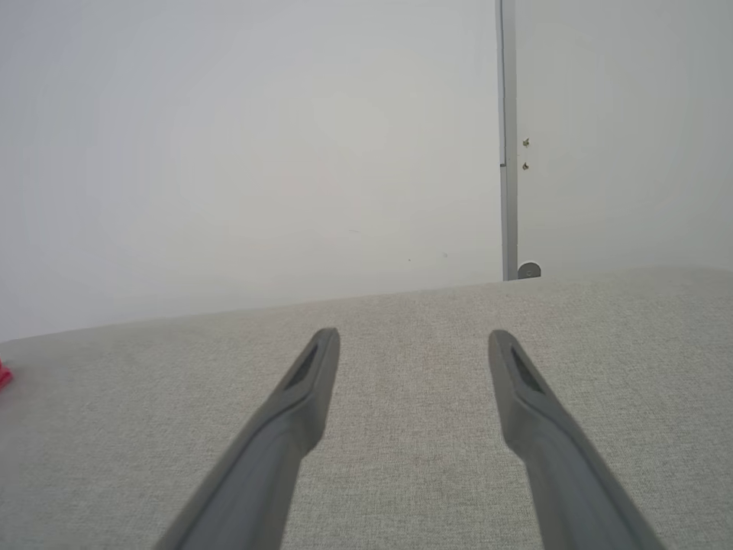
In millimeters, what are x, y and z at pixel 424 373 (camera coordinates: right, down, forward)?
(47, 79, 295)

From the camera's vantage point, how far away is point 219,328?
44.6 centimetres

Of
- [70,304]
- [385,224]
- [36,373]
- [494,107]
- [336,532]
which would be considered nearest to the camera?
[336,532]

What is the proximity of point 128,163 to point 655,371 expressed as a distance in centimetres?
73.5

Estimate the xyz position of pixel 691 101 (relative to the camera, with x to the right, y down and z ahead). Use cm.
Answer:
(48.5, -26.2, 49.4)

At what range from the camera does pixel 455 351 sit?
0.312m

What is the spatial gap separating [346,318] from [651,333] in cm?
28.6

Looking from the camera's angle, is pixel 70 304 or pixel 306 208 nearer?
pixel 306 208

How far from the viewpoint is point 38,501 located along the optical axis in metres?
0.268

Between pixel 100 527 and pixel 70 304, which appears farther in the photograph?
pixel 70 304

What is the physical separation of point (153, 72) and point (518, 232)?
2.000 ft

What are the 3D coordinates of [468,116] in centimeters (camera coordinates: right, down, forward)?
(14.9, -23.2, 53.2)

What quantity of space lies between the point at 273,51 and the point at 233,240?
0.308m

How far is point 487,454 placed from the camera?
8.78 inches

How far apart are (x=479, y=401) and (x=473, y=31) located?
1.534 feet

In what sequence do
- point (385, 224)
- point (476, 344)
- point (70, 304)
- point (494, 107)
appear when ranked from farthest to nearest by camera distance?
point (70, 304), point (385, 224), point (494, 107), point (476, 344)

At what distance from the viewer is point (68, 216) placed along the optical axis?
2.232 ft

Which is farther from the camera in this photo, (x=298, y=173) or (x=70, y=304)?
(x=70, y=304)

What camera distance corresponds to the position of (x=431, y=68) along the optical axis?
0.504 meters

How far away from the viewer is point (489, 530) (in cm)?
18.8

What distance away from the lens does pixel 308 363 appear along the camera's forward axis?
95 mm

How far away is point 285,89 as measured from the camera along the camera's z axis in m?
0.542

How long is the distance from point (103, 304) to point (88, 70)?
0.419 m
